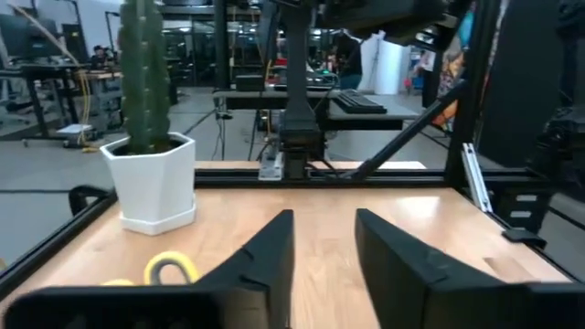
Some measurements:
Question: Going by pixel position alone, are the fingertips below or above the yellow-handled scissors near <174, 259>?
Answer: above

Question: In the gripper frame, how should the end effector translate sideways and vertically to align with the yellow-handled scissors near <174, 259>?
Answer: left: 8.9 cm, down: 6.6 cm

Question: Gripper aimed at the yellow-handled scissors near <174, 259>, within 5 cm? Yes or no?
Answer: no

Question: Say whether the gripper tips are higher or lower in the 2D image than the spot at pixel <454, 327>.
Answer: higher

